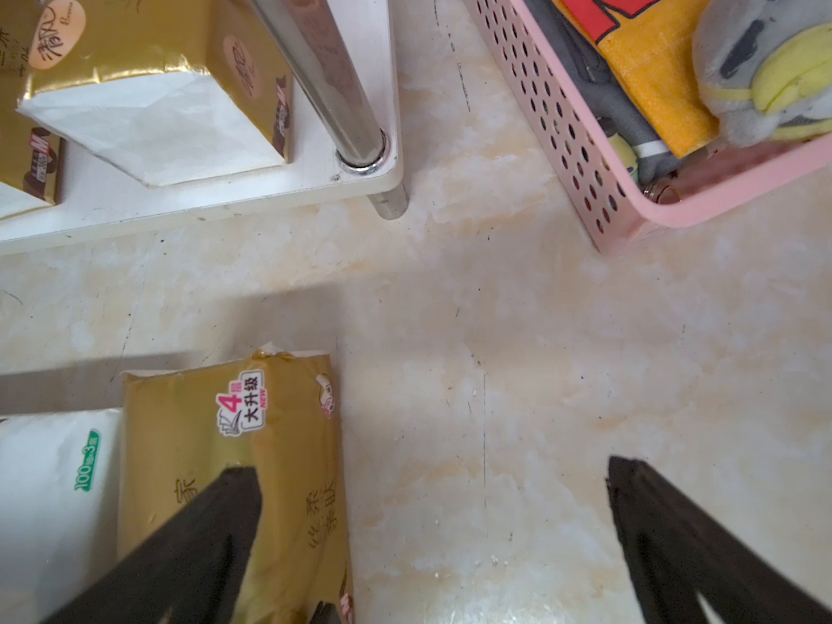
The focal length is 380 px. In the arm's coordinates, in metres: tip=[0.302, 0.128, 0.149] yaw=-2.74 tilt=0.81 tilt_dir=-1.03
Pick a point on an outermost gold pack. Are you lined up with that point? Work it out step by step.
Outermost gold pack: pixel (247, 412)
Going straight down, the gripper lands at: (467, 453)
Offset right in the image: about -0.093 m
Offset up in the image: about 0.020 m
Image right, in the arm's axes = (cos(yaw), sin(yaw)) = (cos(-2.74), sin(-2.74)) = (-0.920, -0.391)
Image up, in the arm's axes = (-sin(yaw), cos(yaw)) = (0.391, -0.920)
Move = offset right * image right + offset up * image up = -0.093 * (-0.920, -0.391) + 0.020 * (0.391, -0.920) = (0.093, 0.018) m
New position = tip + move = (0.302, 0.128) + (0.093, 0.018) = (0.395, 0.146) m
Length of the move = sqrt(0.093^2 + 0.018^2) = 0.095 m
Lined up (within 0.02 m)? 0.095 >= 0.02, so no
